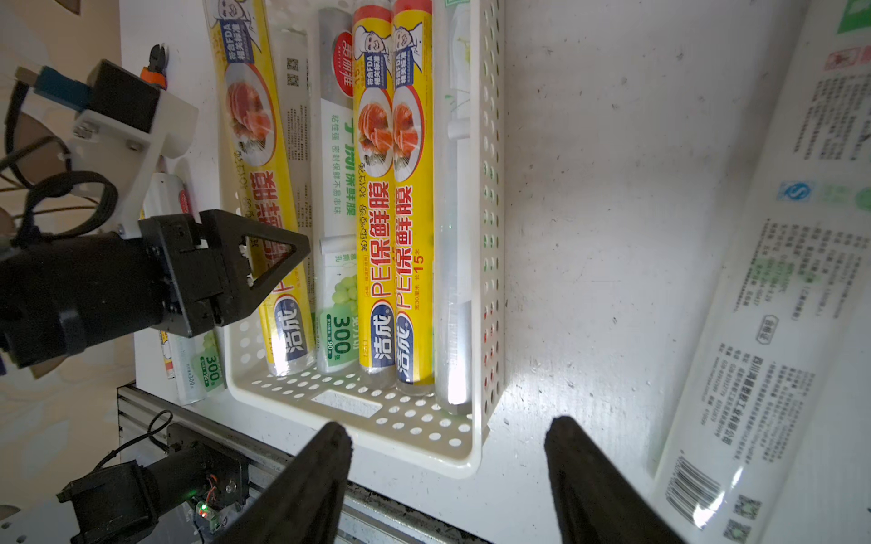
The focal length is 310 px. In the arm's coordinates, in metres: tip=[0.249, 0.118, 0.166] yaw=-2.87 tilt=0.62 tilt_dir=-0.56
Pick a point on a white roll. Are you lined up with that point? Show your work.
White roll: at (778, 282)
Spot straight below the gripper: (527, 334)
Error right in the image: about 0.124 m
Error up in the image: about 0.045 m
Image right, in the arm's axes = (cos(yaw), sin(yaw)) = (cos(-2.87), sin(-2.87)) = (-0.963, -0.268)
Image up, in the arm's axes = (-sin(yaw), cos(yaw)) = (0.268, -0.963)
Move = error right * image right + error up * image up = 0.124 * (-0.963, -0.268) + 0.045 * (0.268, -0.963) = (-0.107, -0.077) m
Goal = tip + move = (0.249, 0.118) + (-0.107, -0.077) = (0.142, 0.041) m
Distance to move = sqrt((-0.107)^2 + (-0.077)^2) = 0.132 m
Lined up (within 0.02 m)? 0.132 >= 0.02, so no
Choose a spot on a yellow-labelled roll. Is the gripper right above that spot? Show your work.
Yellow-labelled roll: at (263, 165)
Spot straight below the gripper: (527, 334)
Error right in the image: about -0.198 m
Error up in the image: about 0.126 m
Image right, in the arm's axes = (cos(yaw), sin(yaw)) = (cos(-2.87), sin(-2.87)) = (-0.963, -0.268)
Image up, in the arm's axes = (-sin(yaw), cos(yaw)) = (0.268, -0.963)
Move = error right * image right + error up * image up = -0.198 * (-0.963, -0.268) + 0.126 * (0.268, -0.963) = (0.224, -0.068) m
Goal = tip + move = (0.249, 0.118) + (0.224, -0.068) = (0.473, 0.050) m
Distance to move = sqrt(0.224^2 + (-0.068)^2) = 0.234 m
Lined up (within 0.02 m)? 0.234 >= 0.02, so no
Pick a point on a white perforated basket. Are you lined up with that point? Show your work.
White perforated basket: at (377, 424)
Spot straight below the gripper: (527, 334)
Error right in the image: about -0.096 m
Error up in the image: about -0.059 m
Image right, in the arm's axes = (cos(yaw), sin(yaw)) = (cos(-2.87), sin(-2.87)) = (-0.963, -0.268)
Image up, in the arm's axes = (-sin(yaw), cos(yaw)) = (0.268, -0.963)
Move = error right * image right + error up * image up = -0.096 * (-0.963, -0.268) + (-0.059) * (0.268, -0.963) = (0.077, 0.083) m
Goal = tip + move = (0.249, 0.118) + (0.077, 0.083) = (0.326, 0.201) m
Distance to move = sqrt(0.077^2 + 0.083^2) = 0.113 m
Lined up (within 0.02 m)? 0.113 >= 0.02, so no
